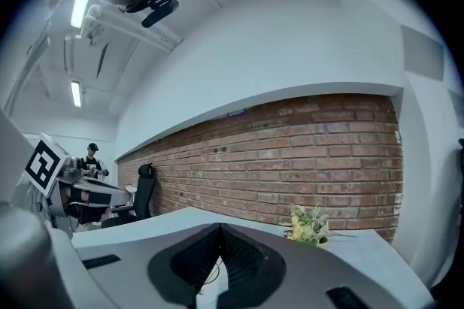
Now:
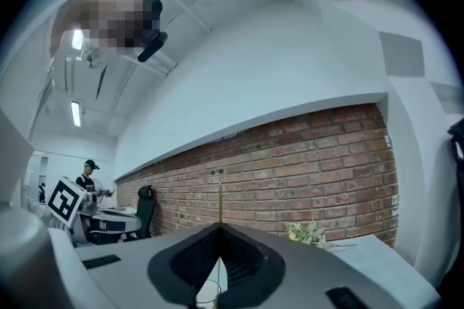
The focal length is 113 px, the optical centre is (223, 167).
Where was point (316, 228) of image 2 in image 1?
[319, 214]
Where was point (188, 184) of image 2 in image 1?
[189, 162]
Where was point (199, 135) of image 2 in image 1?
[203, 110]
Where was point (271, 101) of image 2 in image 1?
[283, 78]
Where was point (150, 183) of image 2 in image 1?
[150, 161]
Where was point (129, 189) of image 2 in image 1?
[130, 168]
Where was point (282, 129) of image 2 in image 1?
[292, 109]
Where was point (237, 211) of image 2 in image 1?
[238, 191]
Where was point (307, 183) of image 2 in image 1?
[314, 167]
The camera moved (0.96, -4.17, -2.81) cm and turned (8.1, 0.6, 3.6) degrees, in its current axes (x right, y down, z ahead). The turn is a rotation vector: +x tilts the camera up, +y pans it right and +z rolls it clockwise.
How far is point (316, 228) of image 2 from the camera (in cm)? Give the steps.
Same point in image 1: (319, 214)
Lens distortion: too large to triangulate
Depth by eye ≈ 35.0 cm
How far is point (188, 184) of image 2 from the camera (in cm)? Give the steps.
Same point in image 1: (189, 162)
Lens distortion: small
With the camera's turn undone = (189, 162) rotated by (-8.1, -0.6, -3.6) degrees = (188, 180)
Parallax in y = 180 - 184 = -4 px, too small to triangulate
Depth by eye ≈ 95.1 cm
